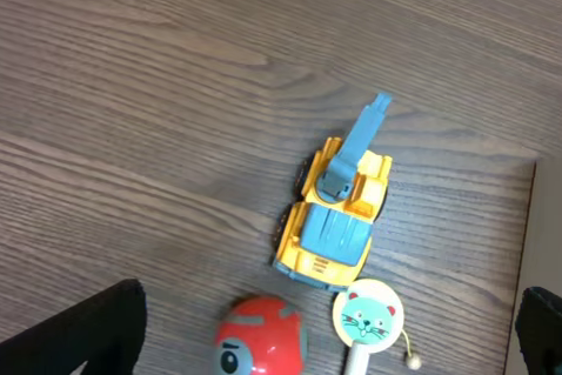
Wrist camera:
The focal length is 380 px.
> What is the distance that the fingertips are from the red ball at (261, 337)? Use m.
0.148 metres
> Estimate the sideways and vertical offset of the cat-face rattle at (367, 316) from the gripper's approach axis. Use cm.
2.3 centimetres to the right, 14.3 centimetres down
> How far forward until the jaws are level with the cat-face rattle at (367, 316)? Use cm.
12.4 centimetres
